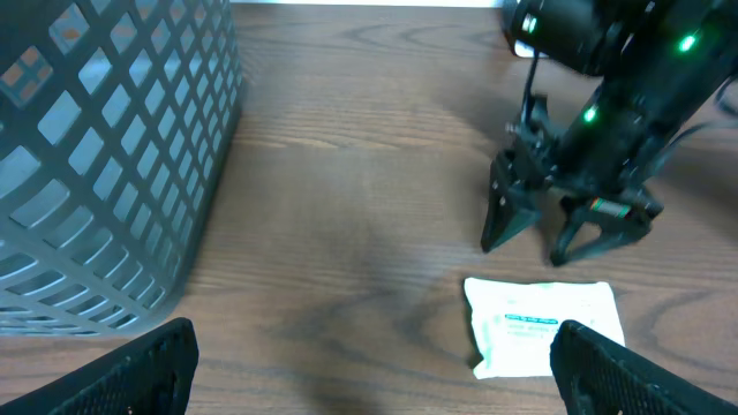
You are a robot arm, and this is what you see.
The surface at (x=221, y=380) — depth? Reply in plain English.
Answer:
That's 30.2 cm.
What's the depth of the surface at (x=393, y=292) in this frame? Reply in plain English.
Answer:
Roughly 34.9 cm from the viewpoint.
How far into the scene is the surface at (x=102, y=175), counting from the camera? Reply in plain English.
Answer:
About 20.5 cm from the camera.
